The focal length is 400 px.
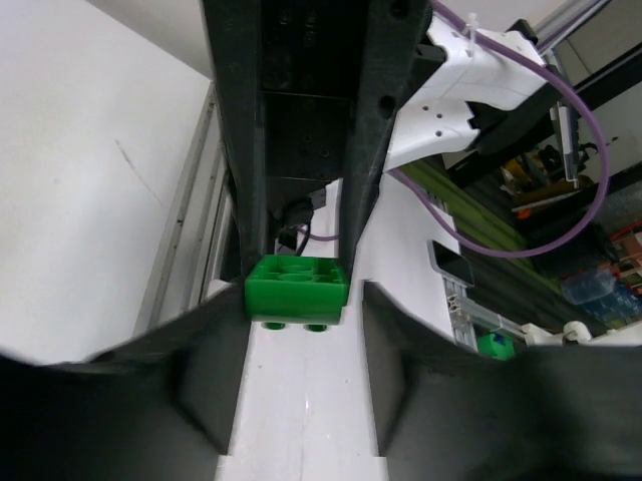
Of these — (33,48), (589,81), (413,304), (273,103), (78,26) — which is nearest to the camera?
(273,103)

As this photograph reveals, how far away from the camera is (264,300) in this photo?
0.427 ft

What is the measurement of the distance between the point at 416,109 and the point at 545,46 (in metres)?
0.304

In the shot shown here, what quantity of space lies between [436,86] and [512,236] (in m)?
4.019

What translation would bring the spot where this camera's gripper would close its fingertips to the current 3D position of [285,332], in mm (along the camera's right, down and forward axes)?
(-40, 98, 362)

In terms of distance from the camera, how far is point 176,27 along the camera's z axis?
0.620 meters

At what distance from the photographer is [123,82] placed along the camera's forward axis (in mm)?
524

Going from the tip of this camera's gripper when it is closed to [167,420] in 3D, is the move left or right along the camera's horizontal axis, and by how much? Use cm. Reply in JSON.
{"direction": "left", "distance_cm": 2.1}

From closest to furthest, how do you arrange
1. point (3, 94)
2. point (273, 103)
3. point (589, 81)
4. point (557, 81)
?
point (273, 103), point (557, 81), point (3, 94), point (589, 81)

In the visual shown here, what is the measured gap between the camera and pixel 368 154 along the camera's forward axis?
154 mm

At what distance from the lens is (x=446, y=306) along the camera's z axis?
80.8 cm

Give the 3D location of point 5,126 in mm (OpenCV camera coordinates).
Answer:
(-322, -120, 398)

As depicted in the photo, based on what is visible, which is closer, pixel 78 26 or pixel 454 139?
pixel 454 139

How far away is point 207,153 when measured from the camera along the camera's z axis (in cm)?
58.6

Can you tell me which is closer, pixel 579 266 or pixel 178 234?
pixel 178 234

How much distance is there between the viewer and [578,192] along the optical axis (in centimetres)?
391.7

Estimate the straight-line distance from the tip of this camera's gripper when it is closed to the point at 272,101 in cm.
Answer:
8.7

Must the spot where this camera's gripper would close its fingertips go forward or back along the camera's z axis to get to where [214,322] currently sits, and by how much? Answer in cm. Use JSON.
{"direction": "back", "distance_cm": 5.1}

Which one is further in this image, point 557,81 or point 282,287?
point 557,81

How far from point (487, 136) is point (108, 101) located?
0.467 metres

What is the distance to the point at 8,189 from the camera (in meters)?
0.373

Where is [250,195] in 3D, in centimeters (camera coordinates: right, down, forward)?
(-2.7, -1.9, 15.3)

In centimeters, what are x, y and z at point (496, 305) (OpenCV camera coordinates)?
(133.7, 46.6, 299.7)

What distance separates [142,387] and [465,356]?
0.189 feet

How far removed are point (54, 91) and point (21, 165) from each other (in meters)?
0.115

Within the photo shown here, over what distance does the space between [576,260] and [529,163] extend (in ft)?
3.977

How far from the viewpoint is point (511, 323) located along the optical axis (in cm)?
93.1
